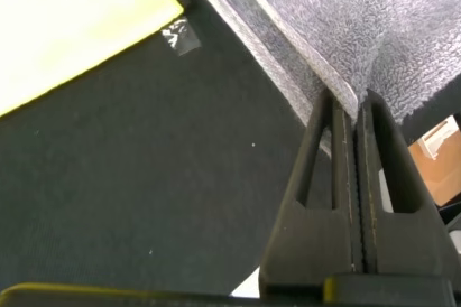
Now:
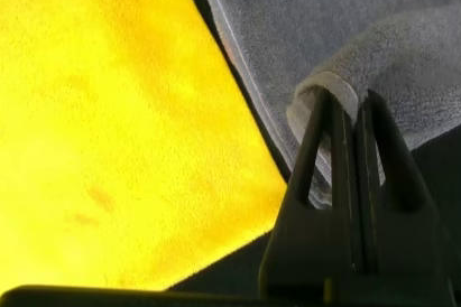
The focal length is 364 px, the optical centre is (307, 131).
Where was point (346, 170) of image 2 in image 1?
on the gripper
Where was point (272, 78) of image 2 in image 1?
out of view
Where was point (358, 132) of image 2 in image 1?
on the gripper
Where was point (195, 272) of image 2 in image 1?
[86, 70]
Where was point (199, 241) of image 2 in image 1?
[84, 36]
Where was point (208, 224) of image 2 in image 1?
[91, 20]
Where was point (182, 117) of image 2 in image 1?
out of view
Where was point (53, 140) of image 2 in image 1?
out of view
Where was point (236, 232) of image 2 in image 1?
[120, 30]
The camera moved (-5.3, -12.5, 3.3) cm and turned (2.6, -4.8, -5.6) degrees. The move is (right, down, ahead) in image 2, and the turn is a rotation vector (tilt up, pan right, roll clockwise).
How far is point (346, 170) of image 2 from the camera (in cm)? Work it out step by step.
In image 1: it moves with the camera, so can't triangulate
Depth by eye ≈ 9.8 cm
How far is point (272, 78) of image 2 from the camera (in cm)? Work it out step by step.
In image 1: out of view, so can't triangulate
Depth by eye ≈ 21.7 cm
